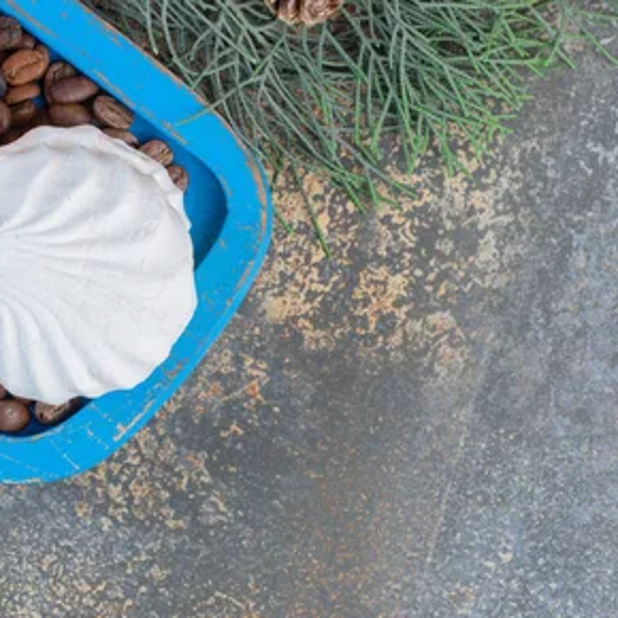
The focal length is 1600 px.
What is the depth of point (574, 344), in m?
0.426
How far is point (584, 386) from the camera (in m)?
0.426
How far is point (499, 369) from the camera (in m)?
0.426
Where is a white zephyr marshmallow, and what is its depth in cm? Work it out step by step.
Position in the image: (67, 265)
Endpoints: (64, 401), (69, 131)
Size in pixels = √((69 − 64)² + (401 − 131)²) = 270 px
Actual size ≈ 5.6 cm
Distance from the camera = focal length × actual size ÷ size in pixels = 1600 × 5.6 ÷ 270 = 33.2 cm
